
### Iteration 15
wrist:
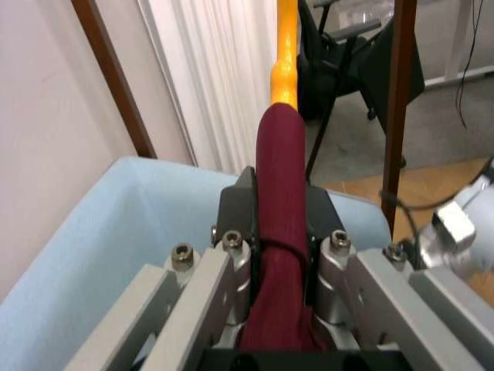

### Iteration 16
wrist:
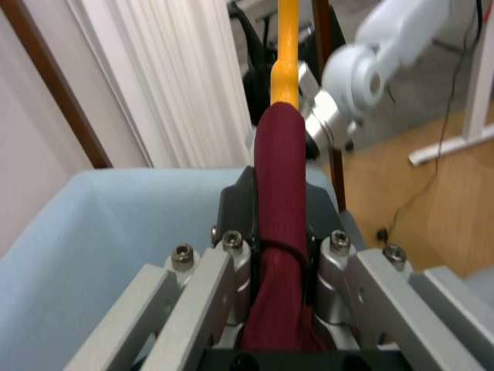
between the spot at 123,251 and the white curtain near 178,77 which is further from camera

The white curtain near 178,77.

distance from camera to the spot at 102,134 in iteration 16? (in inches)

41 in.

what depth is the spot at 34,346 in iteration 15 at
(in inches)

17 in.

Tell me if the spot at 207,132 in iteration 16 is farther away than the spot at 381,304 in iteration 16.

Yep.

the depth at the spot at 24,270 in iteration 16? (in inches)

20 in.

